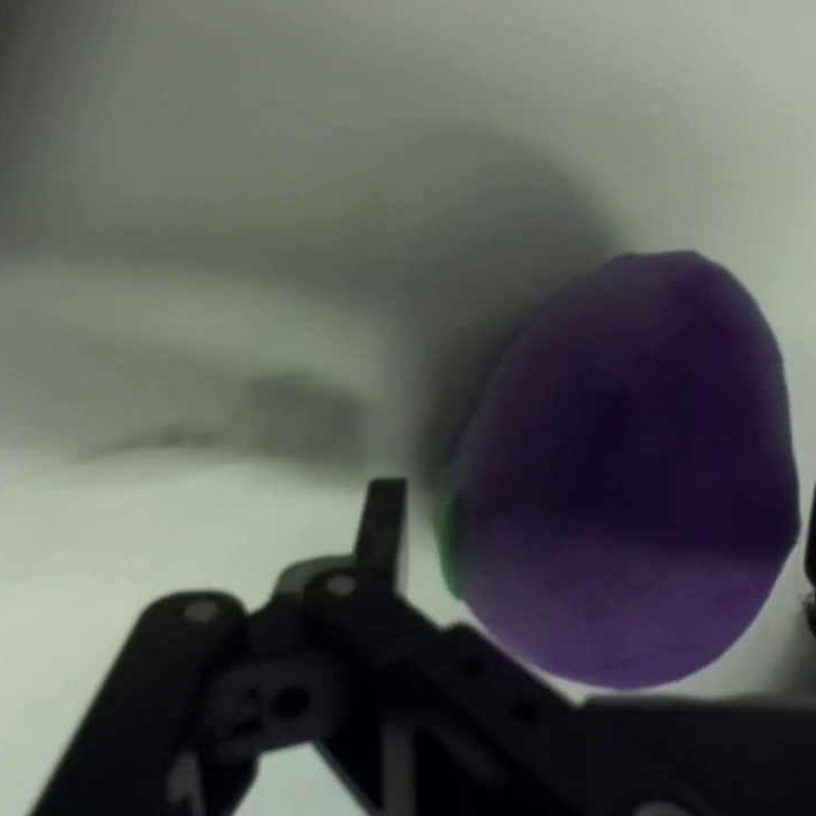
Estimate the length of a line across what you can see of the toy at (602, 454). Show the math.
Actual span ~ 5.7 cm
Edges: (484, 397), (793, 547)
Apparent span = sqrt((793 - 484)**2 + (547 - 397)**2) = 343 px
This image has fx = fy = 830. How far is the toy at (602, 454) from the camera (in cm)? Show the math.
Depth = focal length * actual span / apparent span = 830 * 5.7 / 343 = 13.8 cm
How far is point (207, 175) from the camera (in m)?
0.139
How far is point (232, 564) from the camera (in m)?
0.172
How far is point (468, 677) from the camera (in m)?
0.091
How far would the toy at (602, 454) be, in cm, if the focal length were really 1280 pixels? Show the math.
Depth = focal length * actual span / apparent span = 1280 * 5.7 / 343 = 21.3 cm
